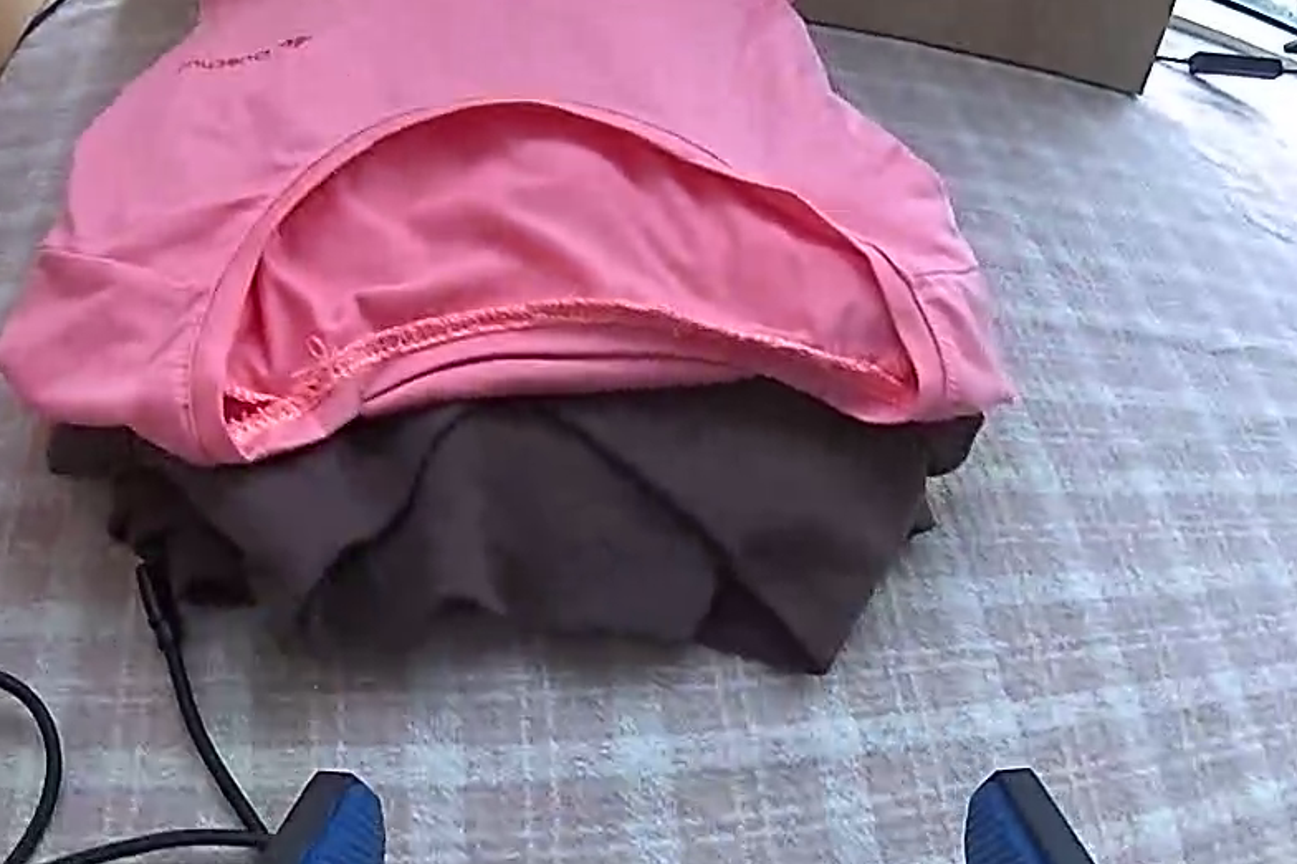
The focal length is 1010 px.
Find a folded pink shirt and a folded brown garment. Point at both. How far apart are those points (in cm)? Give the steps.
Folded pink shirt: pixel (512, 171), depth ≈ 23.3 cm
Folded brown garment: pixel (561, 535), depth ≈ 21.8 cm
Gap across the image ≈ 8.9 cm
Depth gap = 23.3 - 21.8 = 1.5 cm
Total distance = √(gap across the image² + depth gap²) = √(8.9² + 1.5²) = 9.0 cm
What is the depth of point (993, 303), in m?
0.344
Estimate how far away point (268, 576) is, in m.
0.196
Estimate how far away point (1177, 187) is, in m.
0.444
